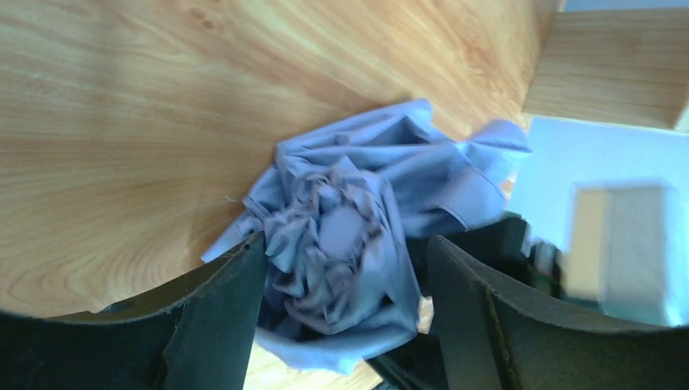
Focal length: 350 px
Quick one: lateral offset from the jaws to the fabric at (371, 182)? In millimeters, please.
Close to 10 millimeters right.
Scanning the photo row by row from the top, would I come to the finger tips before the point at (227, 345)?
Yes.
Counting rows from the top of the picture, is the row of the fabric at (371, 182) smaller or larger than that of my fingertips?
The row number is smaller for the fabric at (371, 182).
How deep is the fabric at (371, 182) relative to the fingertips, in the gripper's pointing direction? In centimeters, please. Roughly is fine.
About 2 centimeters.
